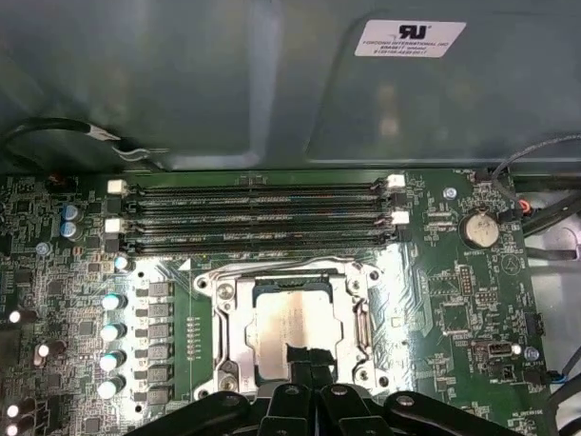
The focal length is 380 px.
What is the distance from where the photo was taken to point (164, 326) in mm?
191

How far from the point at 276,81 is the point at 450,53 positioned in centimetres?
6.0

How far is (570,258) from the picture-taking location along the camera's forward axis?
0.812ft

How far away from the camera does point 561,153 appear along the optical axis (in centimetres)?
22.6

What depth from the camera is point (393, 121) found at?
0.175m

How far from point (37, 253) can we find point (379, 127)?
0.189 metres

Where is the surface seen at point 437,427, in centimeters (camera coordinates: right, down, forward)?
(3.9, 5.5, 9.8)

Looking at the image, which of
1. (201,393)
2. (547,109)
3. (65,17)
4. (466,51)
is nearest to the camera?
(65,17)

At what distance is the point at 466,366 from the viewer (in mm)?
210

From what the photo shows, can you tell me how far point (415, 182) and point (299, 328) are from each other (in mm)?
112

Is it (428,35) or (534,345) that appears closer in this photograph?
(428,35)

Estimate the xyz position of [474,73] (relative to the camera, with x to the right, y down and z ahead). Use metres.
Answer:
(0.068, -0.053, 0.139)

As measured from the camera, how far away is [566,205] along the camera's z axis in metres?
0.247

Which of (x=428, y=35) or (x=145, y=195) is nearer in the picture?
(x=428, y=35)

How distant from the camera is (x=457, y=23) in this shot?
113 mm

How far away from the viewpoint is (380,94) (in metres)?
0.150

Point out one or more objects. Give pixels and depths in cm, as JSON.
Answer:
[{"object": "green motherboard", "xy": [439, 303], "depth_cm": 21.6}, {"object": "cpu", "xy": [289, 325], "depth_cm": 19.6}]

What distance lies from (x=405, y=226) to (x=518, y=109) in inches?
2.98
